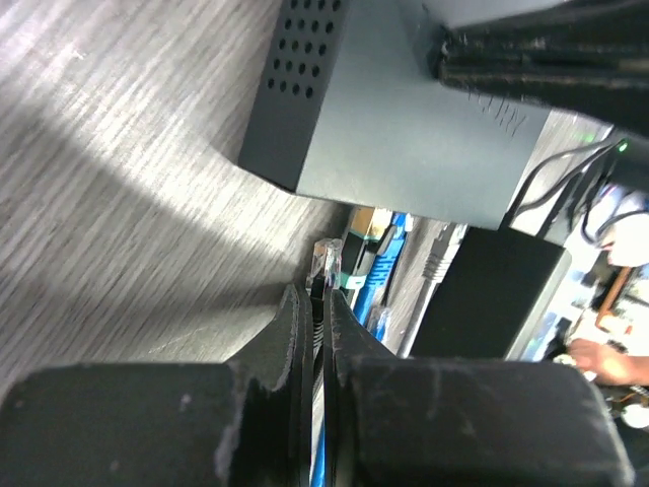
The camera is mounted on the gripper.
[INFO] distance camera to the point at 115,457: 3 cm
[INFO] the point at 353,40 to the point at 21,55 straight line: 6 cm
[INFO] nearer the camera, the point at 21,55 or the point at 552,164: the point at 21,55
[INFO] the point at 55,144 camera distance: 8 cm
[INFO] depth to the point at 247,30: 10 cm
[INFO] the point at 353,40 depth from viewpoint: 9 cm
